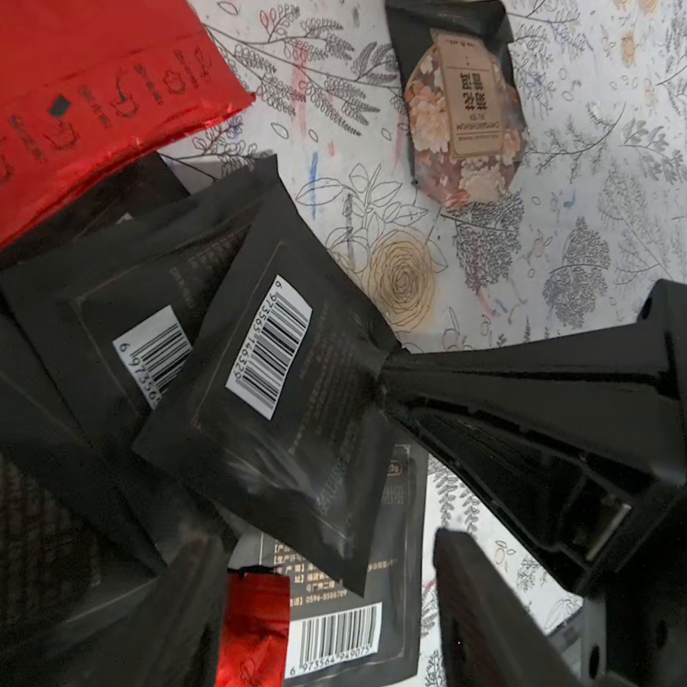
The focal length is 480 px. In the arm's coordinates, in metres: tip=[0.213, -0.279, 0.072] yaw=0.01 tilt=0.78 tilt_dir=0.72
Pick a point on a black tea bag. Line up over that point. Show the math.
Black tea bag: at (268, 428)
Spot straight below the gripper: (250, 502)
Error right in the picture ≈ 0.007 m
Error up in the picture ≈ 0.015 m
Picture right, in the arm's axes = (cos(yaw), sin(yaw)) = (cos(0.01), sin(0.01)) = (1.000, 0.010)
Picture up, in the arm's axes = (-sin(yaw), cos(yaw)) = (-0.010, 1.000)
Move = error right × picture right + error up × picture up = 0.007 × (1.000, 0.010) + 0.015 × (-0.010, 1.000) = (0.007, 0.015) m
Goal = tip + move = (0.213, -0.279) + (0.007, 0.015) = (0.220, -0.264) m
Distance to move = √(0.007² + 0.015²) = 0.017 m
Lined up before the move (within 0.02 m)? 0.017 < 0.02, so yes
